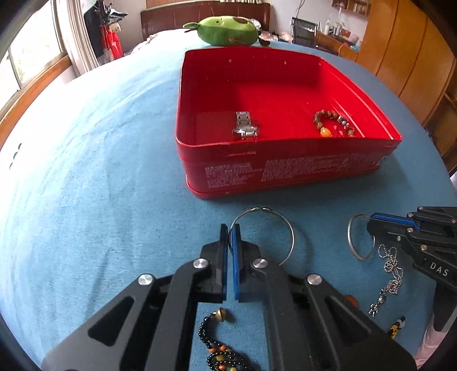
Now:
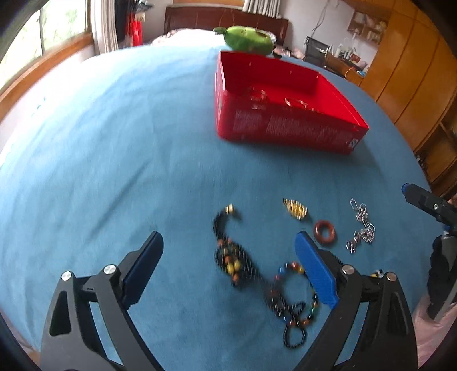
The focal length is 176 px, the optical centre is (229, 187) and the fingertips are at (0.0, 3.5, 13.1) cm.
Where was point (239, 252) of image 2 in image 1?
[236, 357]
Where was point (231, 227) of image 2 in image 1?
[223, 331]
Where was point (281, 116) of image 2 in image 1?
[283, 158]
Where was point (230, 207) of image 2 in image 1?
[219, 310]
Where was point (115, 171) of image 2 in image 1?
[79, 262]
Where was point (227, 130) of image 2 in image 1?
[202, 188]
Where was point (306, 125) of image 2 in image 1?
[322, 159]
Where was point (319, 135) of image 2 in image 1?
[341, 165]
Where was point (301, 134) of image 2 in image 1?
[316, 170]
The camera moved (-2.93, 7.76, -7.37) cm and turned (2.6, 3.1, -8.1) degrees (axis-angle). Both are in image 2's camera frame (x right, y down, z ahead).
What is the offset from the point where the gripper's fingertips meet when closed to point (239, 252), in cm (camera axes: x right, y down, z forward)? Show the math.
Match in image 1: (236, 357)
Lens distortion: too large to triangulate
Depth by eye ≈ 15.6 cm
Right of the camera ≈ 0.9 cm
Down from the camera ≈ 6.1 cm
From the fingertips = (right, down, depth) - fingertips = (0.9, 6.1, 15.6) - (0.0, 3.5, 13.1) = (0.9, 2.6, 2.5) cm
Would closing now pinch that exact spot? no
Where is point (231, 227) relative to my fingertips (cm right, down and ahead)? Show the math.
Match in image 1: (223, 331)
Lens distortion: too large to triangulate
Depth by eye ≈ 17.0 cm
Right of the camera = (x - centre x) * depth / focal length = (231 - 229) * 17.0 / 176 = 0.2 cm
Down from the camera = (y - centre y) * depth / focal length = (227 - 187) * 17.0 / 176 = 3.9 cm
From the fingertips = (right, down, depth) - fingertips = (0.2, 3.9, 17.0) - (0.0, 3.5, 13.1) = (0.2, 0.4, 3.9) cm
Would closing now pinch that exact spot? no
